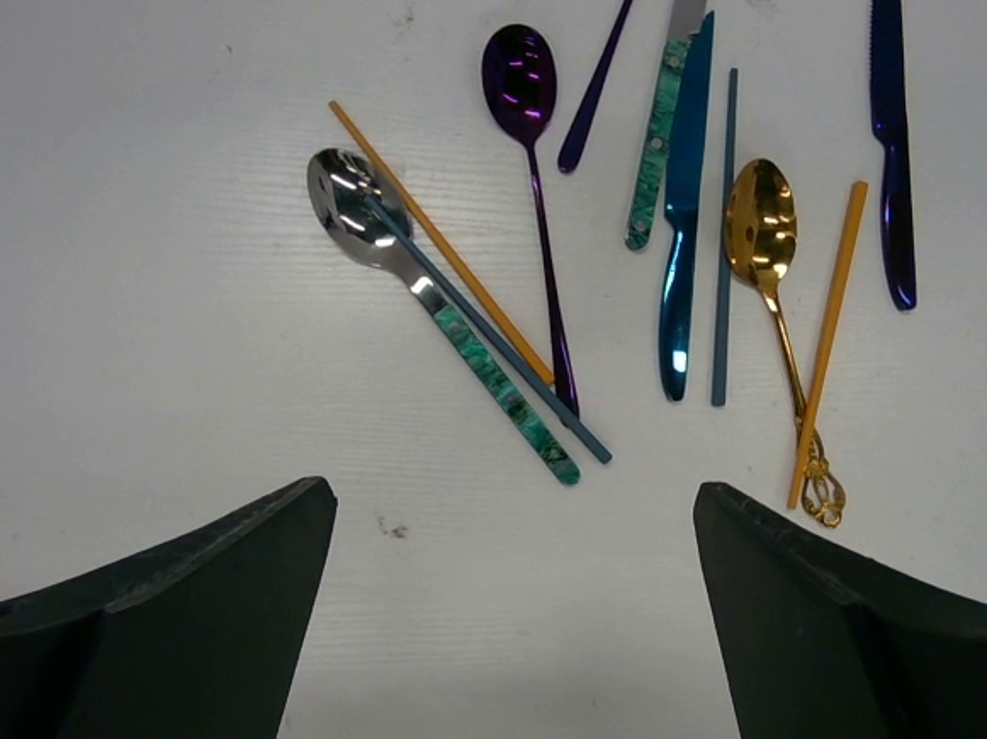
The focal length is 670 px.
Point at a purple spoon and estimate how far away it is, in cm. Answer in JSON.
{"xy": [518, 63], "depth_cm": 33.1}
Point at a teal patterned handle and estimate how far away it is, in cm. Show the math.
Position in the image: (473, 352)
Edge pixels: (441, 310), (575, 483)
Apparent size = sqrt((575 - 441)^2 + (483 - 310)^2) = 219 px
True size ≈ 11.5 cm
Distance = focal length * true size / apparent size = 670 * 11.5 / 219 = 35.2 cm
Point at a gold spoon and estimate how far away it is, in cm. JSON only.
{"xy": [760, 216], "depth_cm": 33.9}
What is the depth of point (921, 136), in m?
0.37
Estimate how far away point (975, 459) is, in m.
0.38
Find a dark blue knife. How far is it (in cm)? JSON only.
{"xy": [889, 55], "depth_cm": 36.9}
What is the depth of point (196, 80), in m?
0.34
